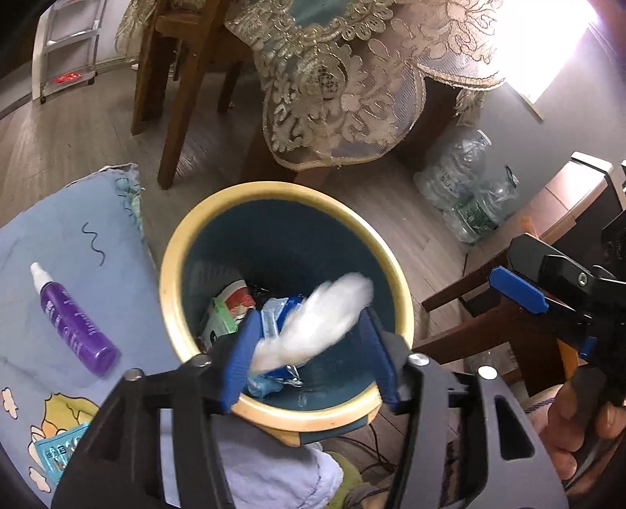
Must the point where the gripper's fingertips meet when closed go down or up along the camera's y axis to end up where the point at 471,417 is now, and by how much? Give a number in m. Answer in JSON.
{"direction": "down", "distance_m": 0.017}

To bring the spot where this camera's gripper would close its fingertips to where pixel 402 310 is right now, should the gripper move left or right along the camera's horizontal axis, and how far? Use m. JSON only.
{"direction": "right", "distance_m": 0.106}

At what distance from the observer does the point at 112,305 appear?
148 millimetres

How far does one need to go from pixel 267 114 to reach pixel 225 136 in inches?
21.71

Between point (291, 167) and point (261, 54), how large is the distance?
168mm

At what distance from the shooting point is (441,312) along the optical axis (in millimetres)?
712

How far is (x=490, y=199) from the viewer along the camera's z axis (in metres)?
0.92

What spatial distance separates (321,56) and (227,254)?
0.26 m

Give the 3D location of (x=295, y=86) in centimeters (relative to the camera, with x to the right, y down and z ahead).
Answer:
(-1.5, -18.2, 21.2)

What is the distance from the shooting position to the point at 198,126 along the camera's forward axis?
686 mm

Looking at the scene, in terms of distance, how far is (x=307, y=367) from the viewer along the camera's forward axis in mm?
360

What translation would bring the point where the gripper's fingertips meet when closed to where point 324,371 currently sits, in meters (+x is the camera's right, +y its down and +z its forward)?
(0.022, 0.129, 0.187)

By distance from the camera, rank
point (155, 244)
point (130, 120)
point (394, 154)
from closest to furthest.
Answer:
point (155, 244) < point (130, 120) < point (394, 154)

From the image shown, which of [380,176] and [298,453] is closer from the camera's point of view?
[298,453]

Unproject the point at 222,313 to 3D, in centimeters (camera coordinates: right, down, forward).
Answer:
(-13.0, 8.3, 33.3)

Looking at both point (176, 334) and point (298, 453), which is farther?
point (298, 453)

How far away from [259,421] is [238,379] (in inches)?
3.59

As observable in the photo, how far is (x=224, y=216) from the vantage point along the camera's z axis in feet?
0.77

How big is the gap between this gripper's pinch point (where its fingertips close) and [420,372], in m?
0.07

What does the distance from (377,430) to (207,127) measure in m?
1.02

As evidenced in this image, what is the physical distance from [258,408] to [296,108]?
0.927 feet

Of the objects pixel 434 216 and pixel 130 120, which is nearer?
pixel 130 120

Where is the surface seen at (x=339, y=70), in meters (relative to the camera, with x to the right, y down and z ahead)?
(0.028, -0.179, 0.179)

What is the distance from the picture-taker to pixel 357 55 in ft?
0.53

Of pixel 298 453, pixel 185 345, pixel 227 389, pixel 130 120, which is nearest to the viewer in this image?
pixel 227 389

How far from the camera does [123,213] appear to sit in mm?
197

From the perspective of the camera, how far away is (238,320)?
0.35m
